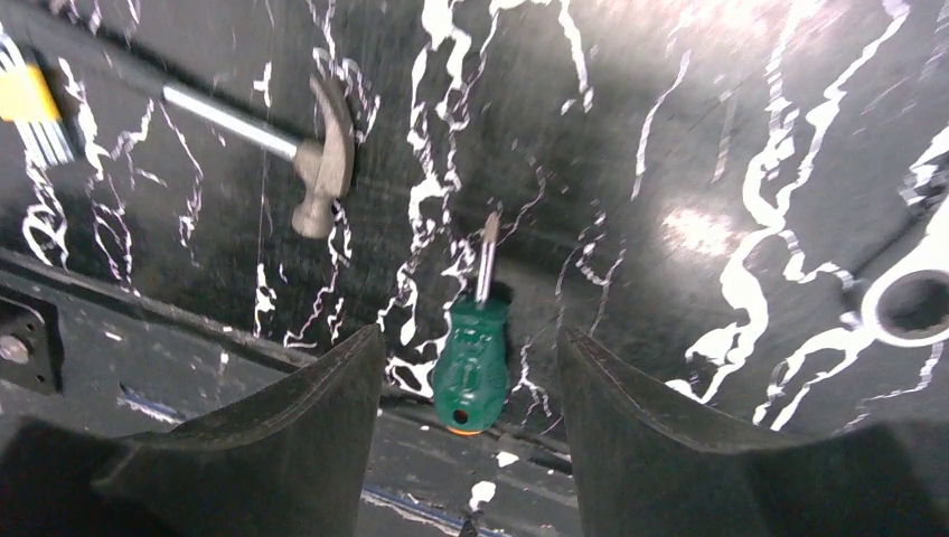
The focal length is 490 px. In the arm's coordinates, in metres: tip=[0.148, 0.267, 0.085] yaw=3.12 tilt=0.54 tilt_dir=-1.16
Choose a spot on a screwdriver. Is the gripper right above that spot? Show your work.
Screwdriver: pixel (469, 375)
Where the gripper would land: (490, 261)
Gap right in the image ≈ -0.004 m
Gap up in the image ≈ -0.045 m
Image right, in the arm's axes = (cos(yaw), sin(yaw)) = (cos(3.12), sin(3.12)) = (-1.000, 0.022)
Image up, in the arm's axes = (-sin(yaw), cos(yaw)) = (-0.022, -1.000)
Move = gap right * image right + gap up * image up = -0.004 * (-1.000, 0.022) + (-0.045) * (-0.022, -1.000) = (0.005, 0.045) m
New position = tip + move = (0.148, 0.267) + (0.005, 0.045) = (0.153, 0.312) m
Length of the move = sqrt(0.005^2 + 0.045^2) = 0.045 m
Lined up (within 0.02 m)? 0.045 >= 0.02, so no
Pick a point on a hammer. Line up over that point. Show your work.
Hammer: pixel (321, 161)
Where the gripper would land: (490, 261)
Gap right in the image ≈ -0.068 m
Gap up in the image ≈ 0.041 m
Image right, in the arm's axes = (cos(yaw), sin(yaw)) = (cos(3.12), sin(3.12)) = (-1.000, 0.022)
Image up, in the arm's axes = (-sin(yaw), cos(yaw)) = (-0.022, -1.000)
Move = gap right * image right + gap up * image up = -0.068 * (-1.000, 0.022) + 0.041 * (-0.022, -1.000) = (0.067, -0.042) m
New position = tip + move = (0.148, 0.267) + (0.067, -0.042) = (0.215, 0.225) m
Length of the move = sqrt(0.067^2 + (-0.042)^2) = 0.079 m
Lined up before the move (within 0.02 m)? 0.079 >= 0.02, so no
